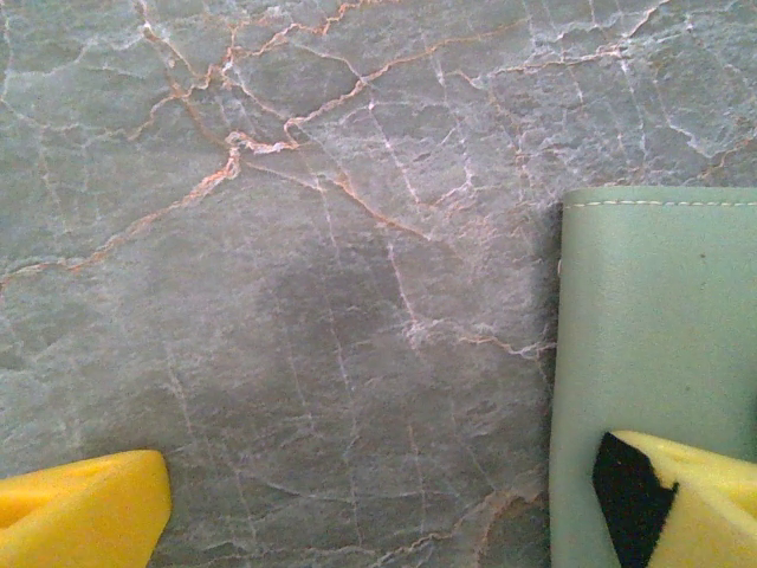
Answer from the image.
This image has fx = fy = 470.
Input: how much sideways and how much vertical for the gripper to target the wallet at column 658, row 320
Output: 0.054 m to the right and 0.027 m up in the tool frame.
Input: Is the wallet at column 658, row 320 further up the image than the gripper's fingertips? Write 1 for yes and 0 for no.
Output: 1.
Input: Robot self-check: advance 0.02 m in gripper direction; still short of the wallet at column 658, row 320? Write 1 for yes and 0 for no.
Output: 0
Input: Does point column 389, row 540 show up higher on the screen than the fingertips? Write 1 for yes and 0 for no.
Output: 0.
